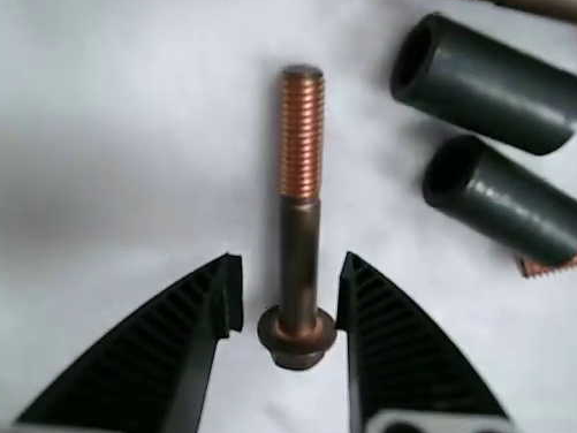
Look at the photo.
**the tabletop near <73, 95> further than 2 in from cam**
Yes.

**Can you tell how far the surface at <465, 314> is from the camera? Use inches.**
About 6.0 in.

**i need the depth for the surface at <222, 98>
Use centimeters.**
About 11.4 cm.

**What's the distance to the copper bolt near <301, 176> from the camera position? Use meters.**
About 0.116 m.

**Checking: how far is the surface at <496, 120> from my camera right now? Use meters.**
About 0.103 m.

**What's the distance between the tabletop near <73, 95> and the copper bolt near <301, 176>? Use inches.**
About 2.1 in.

